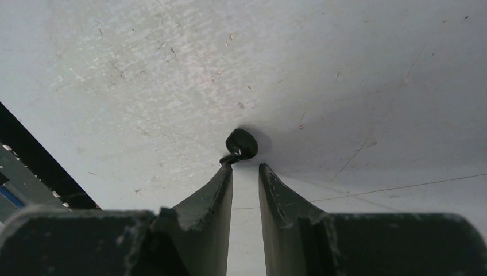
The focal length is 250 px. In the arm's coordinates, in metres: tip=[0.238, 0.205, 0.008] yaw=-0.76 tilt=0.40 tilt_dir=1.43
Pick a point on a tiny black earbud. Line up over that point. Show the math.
Tiny black earbud: pixel (240, 143)
Going straight down, the gripper lands at: (245, 164)
Offset right in the picture ≈ -0.001 m
Offset up in the picture ≈ 0.020 m
Picture right, in the arm's axes = (cos(yaw), sin(yaw)) = (cos(-0.76), sin(-0.76)) = (0.725, -0.689)
Picture up, in the arm's axes = (-sin(yaw), cos(yaw)) = (0.689, 0.725)
Move = offset right × picture right + offset up × picture up = -0.001 × (0.725, -0.689) + 0.020 × (0.689, 0.725) = (0.013, 0.015) m
Goal = tip + move = (0.238, 0.205) + (0.013, 0.015) = (0.251, 0.220) m
Distance to move = √(0.013² + 0.015²) = 0.01985 m
Already lined up (within 0.02 m)? 0.01985 < 0.02, so yes
